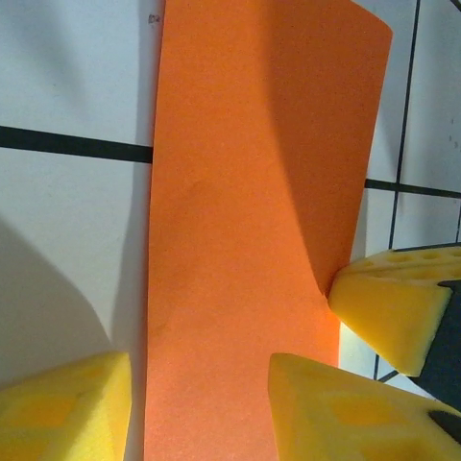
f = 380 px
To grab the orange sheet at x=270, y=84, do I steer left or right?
right
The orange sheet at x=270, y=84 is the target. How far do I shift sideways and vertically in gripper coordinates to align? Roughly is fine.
2 centimetres to the right; 6 centimetres up
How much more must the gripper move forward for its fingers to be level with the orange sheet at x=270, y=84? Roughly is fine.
approx. 5 centimetres
